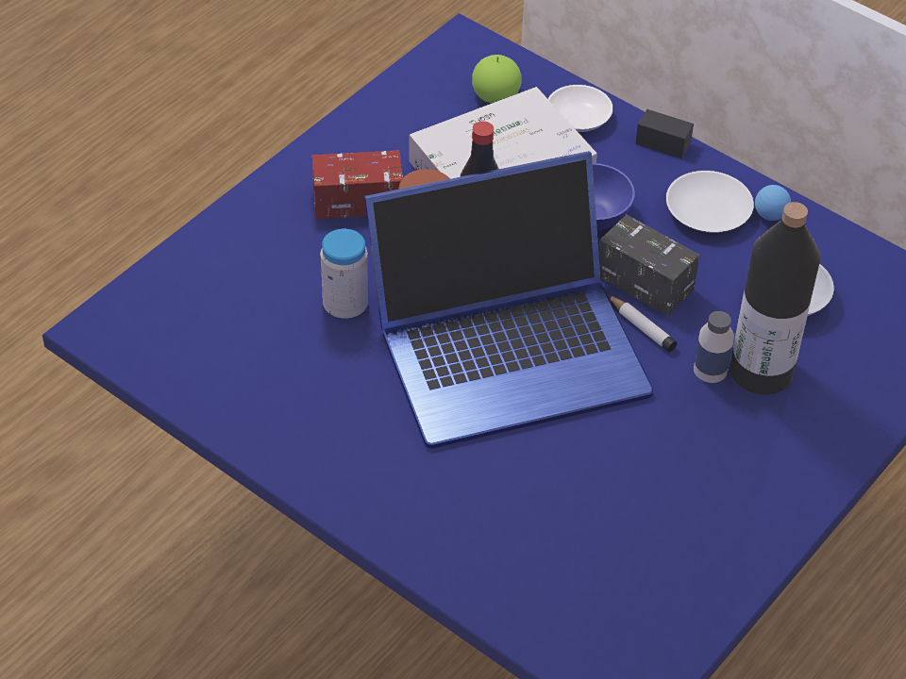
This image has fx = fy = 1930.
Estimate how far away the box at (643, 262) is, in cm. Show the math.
True span ≈ 15.0 cm
Opposite edges: (601, 238), (692, 290)
Span in the image = √((692 - 601)² + (290 - 238)²) = 105 px
Depth = focal length × true span / span in the image = 1930 × 15.0 / 105 = 275.7 cm
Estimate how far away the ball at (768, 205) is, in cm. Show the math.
True span ≈ 5.1 cm
Opposite edges: (762, 217), (780, 187)
Span in the image = √((780 - 762)² + (217 - 187)²) = 35 px
Depth = focal length × true span / span in the image = 1930 × 5.1 / 35 = 281.2 cm
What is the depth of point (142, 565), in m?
3.181
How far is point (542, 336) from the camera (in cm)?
268.8
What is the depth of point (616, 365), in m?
2.657
